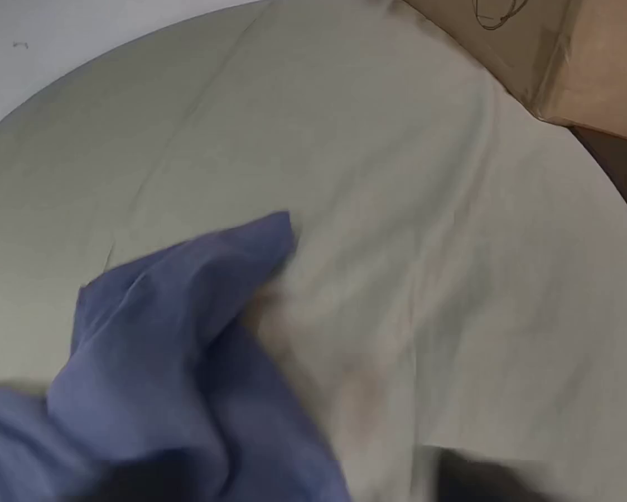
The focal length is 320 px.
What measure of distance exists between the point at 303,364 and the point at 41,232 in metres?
0.300

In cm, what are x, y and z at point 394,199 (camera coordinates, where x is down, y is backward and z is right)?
(-3.7, -21.5, 5.5)

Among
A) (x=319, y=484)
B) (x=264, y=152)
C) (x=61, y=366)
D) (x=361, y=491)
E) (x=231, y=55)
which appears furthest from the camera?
(x=231, y=55)

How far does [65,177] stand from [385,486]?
0.418 meters

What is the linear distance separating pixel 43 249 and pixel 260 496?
0.288m

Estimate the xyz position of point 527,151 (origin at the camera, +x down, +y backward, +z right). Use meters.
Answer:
(-0.102, -0.247, 0.195)

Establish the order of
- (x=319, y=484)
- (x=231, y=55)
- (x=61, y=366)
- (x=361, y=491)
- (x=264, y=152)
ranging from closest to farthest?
(x=361, y=491) < (x=319, y=484) < (x=61, y=366) < (x=264, y=152) < (x=231, y=55)

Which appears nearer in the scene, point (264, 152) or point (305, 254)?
point (305, 254)

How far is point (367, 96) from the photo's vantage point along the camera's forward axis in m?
0.296

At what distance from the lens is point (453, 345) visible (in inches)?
6.17

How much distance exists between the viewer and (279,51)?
1.257 feet

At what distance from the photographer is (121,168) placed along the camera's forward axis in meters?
0.275

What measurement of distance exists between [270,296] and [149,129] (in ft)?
0.840

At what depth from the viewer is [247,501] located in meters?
0.145

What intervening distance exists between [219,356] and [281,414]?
0.197 feet

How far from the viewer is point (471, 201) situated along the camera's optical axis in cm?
21.2

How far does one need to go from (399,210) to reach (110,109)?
414 mm

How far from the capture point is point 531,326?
159 millimetres

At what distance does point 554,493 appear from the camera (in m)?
0.104

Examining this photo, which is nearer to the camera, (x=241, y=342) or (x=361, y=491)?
(x=361, y=491)

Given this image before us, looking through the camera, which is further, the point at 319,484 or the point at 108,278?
the point at 108,278

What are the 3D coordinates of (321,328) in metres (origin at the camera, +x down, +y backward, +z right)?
(0.042, -0.168, 0.004)

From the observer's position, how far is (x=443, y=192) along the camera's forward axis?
0.216 meters
